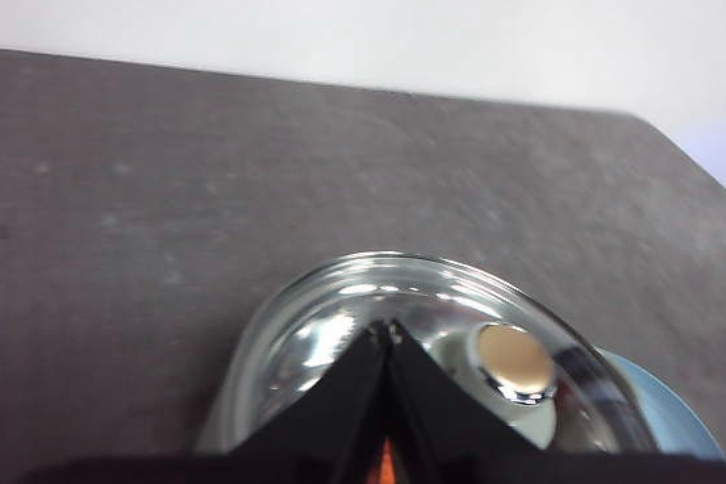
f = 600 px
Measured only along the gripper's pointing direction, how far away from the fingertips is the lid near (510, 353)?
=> Approx. 12.2 centimetres
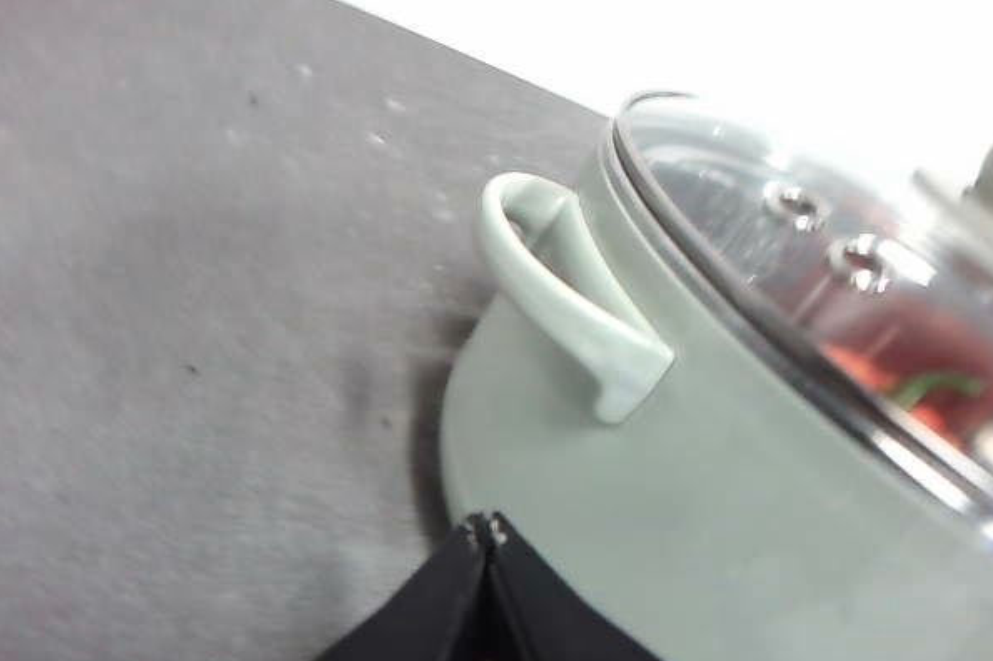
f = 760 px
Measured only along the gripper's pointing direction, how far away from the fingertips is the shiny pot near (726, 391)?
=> Approx. 4.0 centimetres
